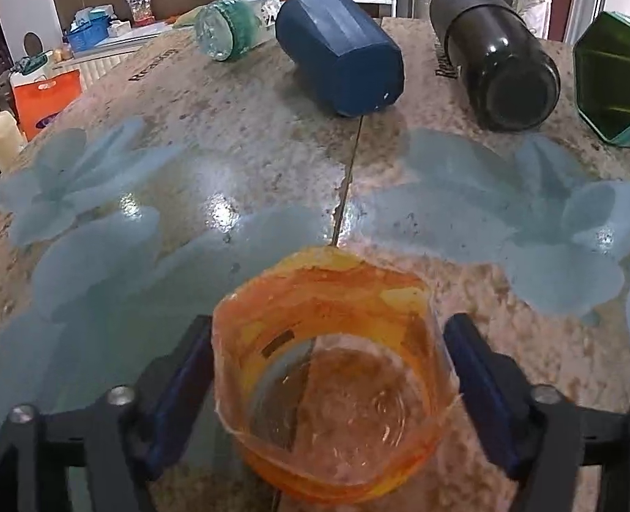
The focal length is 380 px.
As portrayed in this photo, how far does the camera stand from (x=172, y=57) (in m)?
0.36

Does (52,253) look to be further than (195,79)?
No

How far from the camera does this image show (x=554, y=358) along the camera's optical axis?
0.410 feet

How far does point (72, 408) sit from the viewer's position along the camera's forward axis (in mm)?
127

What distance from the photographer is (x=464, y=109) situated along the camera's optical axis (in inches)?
9.51

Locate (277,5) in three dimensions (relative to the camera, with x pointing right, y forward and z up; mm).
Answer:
(-42, 320, 253)

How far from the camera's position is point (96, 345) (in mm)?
146

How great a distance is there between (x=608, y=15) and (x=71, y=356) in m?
0.39

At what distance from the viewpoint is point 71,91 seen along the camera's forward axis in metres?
0.63

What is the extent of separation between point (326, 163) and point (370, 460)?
15.8 cm

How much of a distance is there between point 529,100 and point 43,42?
9.814ft

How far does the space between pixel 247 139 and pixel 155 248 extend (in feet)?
0.32

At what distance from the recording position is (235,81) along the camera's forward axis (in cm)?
29.7

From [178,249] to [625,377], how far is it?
21.5 cm

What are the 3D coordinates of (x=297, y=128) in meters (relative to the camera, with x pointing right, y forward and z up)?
(-0.012, 0.236, 0.083)

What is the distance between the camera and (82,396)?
131mm

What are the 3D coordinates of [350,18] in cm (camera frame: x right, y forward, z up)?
(2.2, 21.7, 16.0)

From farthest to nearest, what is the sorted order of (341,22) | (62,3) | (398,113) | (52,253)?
(62,3) > (398,113) > (341,22) > (52,253)

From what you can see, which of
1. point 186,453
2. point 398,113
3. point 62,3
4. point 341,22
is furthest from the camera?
point 62,3

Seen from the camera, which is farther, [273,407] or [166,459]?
[273,407]

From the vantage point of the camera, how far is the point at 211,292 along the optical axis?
0.16 m

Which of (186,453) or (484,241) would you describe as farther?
(484,241)

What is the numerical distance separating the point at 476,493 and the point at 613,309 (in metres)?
0.10
